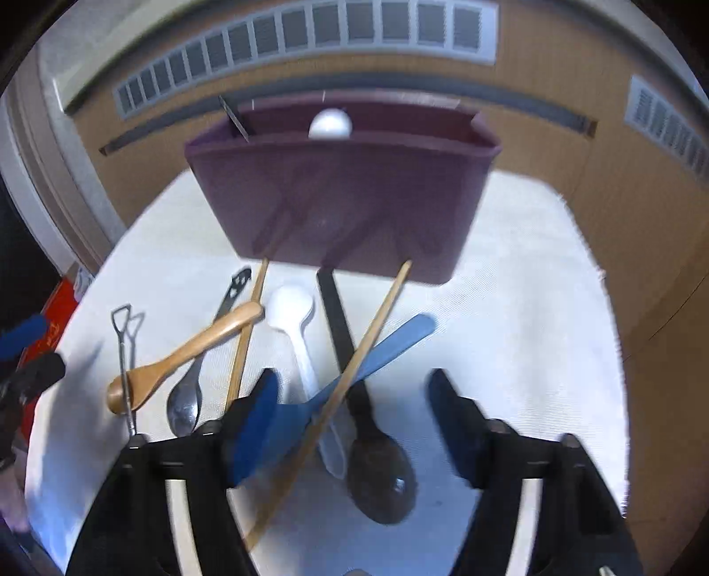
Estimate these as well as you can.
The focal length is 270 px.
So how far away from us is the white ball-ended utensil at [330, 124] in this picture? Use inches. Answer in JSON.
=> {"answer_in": 4.4}
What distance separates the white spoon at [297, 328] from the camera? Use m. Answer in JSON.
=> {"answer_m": 0.167}
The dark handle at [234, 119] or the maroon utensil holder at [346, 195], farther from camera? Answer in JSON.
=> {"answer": "dark handle"}
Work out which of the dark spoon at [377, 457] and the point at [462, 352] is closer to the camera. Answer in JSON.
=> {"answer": "dark spoon at [377, 457]"}
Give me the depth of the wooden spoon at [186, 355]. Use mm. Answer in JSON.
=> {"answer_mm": 154}
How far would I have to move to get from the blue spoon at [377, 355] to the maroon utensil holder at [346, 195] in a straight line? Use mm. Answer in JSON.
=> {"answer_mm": 89}
